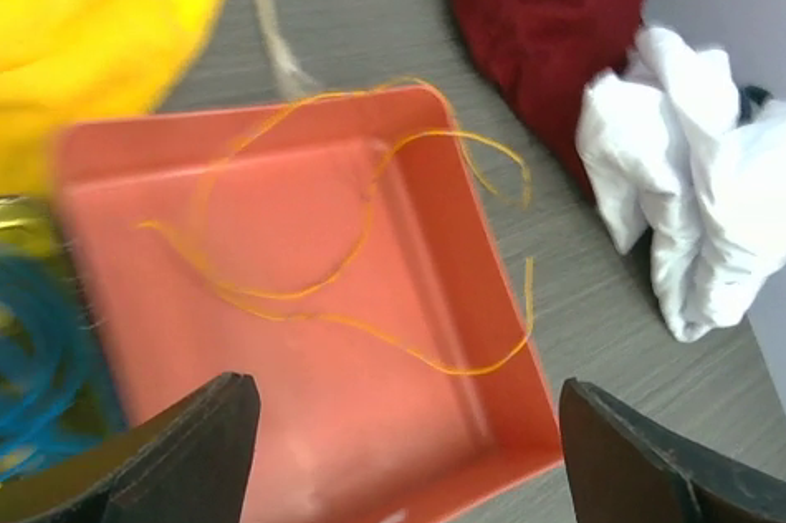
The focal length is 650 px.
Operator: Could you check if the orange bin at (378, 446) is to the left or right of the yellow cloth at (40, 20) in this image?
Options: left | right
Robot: right
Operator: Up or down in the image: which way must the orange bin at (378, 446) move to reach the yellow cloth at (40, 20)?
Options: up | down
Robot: up
